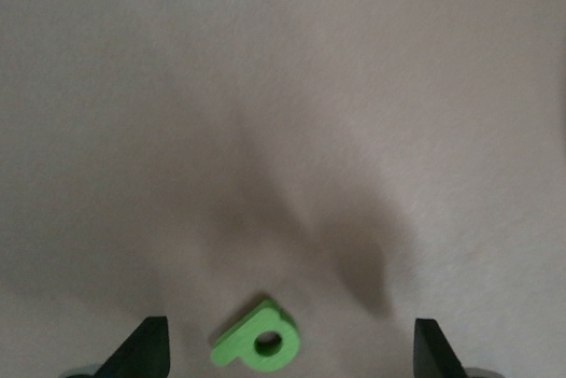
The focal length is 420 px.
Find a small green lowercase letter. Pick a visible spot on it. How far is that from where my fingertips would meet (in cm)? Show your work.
Where the fingertips would meet: pixel (291, 342), depth ≈ 16.4 cm
Small green lowercase letter: pixel (255, 335), depth ≈ 15.8 cm
Ahead = object depth − fingertip depth = 15.8 − 16.4 = -0.6 cm
Right of the fingertips ≈ -1.3 cm
Down from the fingertips ≈ -0.5 cm
Total distance = √(ahead² + right² + down²) = √((-0.6)² + (-1.3)² + (-0.5)²) = 1.5 cm
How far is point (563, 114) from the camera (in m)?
0.16
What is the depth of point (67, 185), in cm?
15.1
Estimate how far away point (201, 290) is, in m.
0.16
